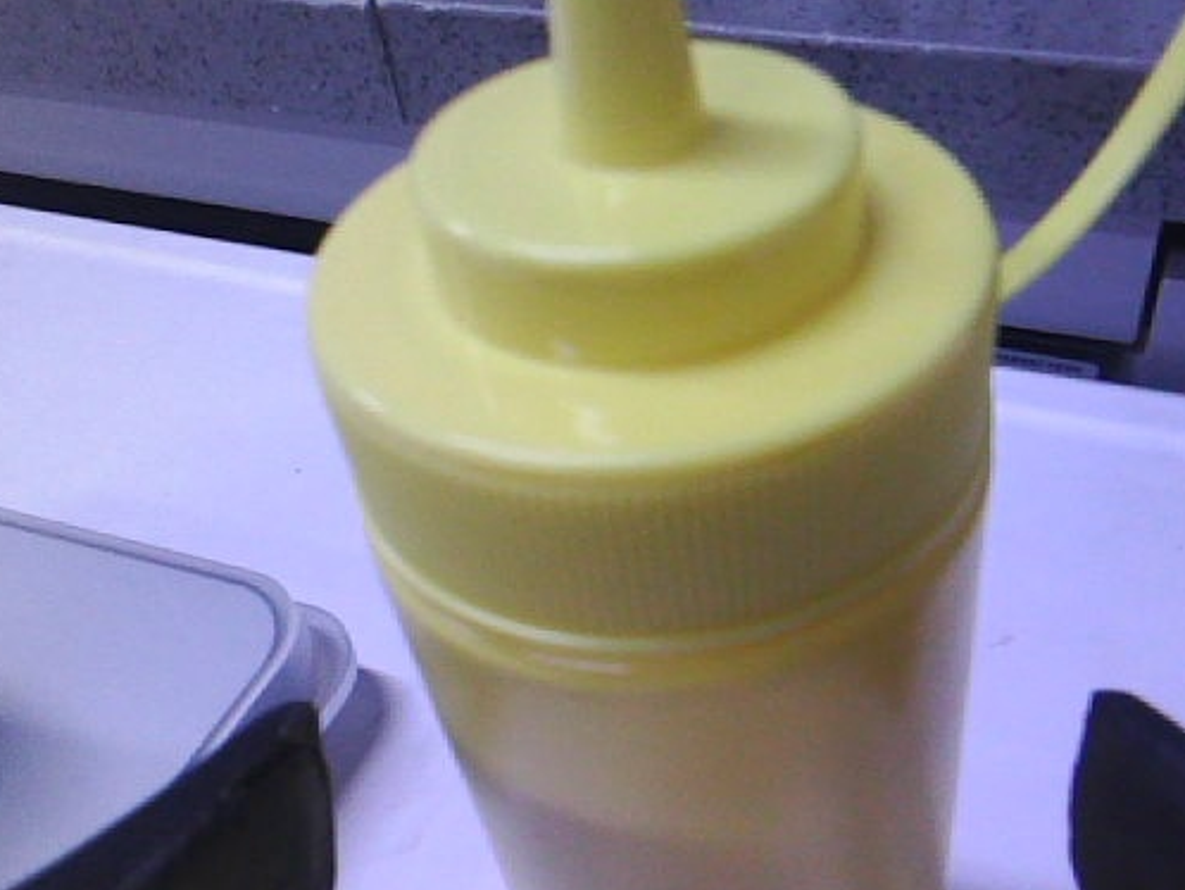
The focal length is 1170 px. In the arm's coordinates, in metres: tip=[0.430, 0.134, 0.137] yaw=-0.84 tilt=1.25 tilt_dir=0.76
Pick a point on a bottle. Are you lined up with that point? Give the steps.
Bottle: pixel (650, 331)
Spot straight below the gripper: (729, 787)
Offset right in the image ≈ -0.002 m
Offset up in the image ≈ 0.004 m
Image right, in the arm's axes = (cos(yaw), sin(yaw)) = (cos(-0.84), sin(-0.84)) = (0.667, -0.745)
Image up, in the arm's axes = (-sin(yaw), cos(yaw)) = (0.745, 0.667)
Move = offset right × image right + offset up × image up = -0.002 × (0.667, -0.745) + 0.004 × (0.745, 0.667) = (0.002, 0.004) m
Target = tip + move = (0.430, 0.134) + (0.002, 0.004) = (0.432, 0.138) m
Length of the move = √(0.002² + 0.004²) = 0.004 m
Lined up (within 0.02 m)? 0.004 < 0.02, so yes
